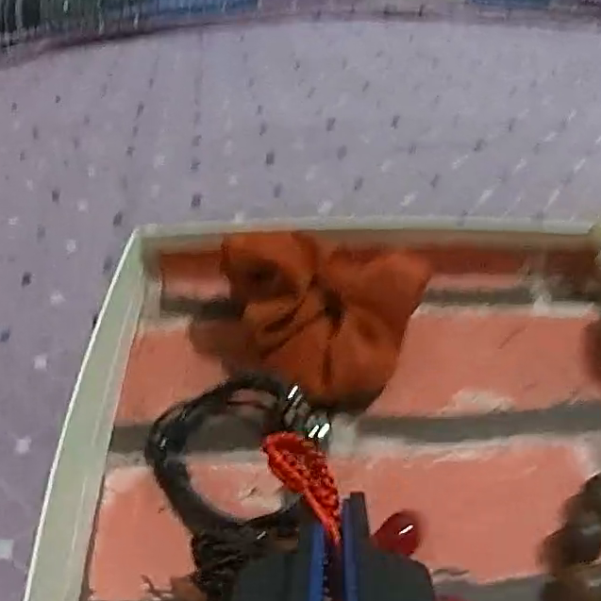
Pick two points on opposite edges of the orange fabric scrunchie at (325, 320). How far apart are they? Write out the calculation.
True size ≈ 6.9 cm
Edges: (238, 304), (404, 335)
Size in pixels = √((404 − 238)² + (335 − 304)²) = 169 px
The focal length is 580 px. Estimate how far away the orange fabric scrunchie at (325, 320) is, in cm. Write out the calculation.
Depth = focal length × true size ÷ size in pixels = 580 × 6.9 ÷ 169 = 23.7 cm
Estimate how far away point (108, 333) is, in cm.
23.4
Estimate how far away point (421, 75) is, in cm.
55.3
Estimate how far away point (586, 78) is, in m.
0.60
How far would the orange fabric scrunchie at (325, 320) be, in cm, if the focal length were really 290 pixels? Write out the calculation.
Depth = focal length × true size ÷ size in pixels = 290 × 6.9 ÷ 169 = 11.8 cm
